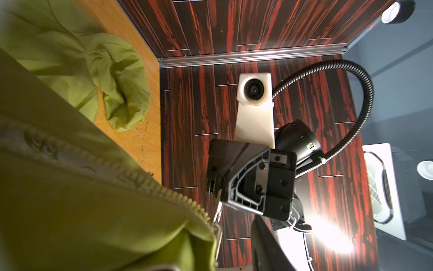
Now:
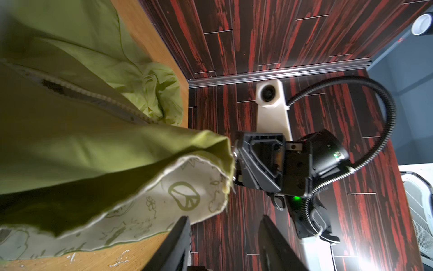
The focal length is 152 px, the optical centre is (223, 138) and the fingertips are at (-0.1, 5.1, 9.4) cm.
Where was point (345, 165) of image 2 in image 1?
[317, 156]
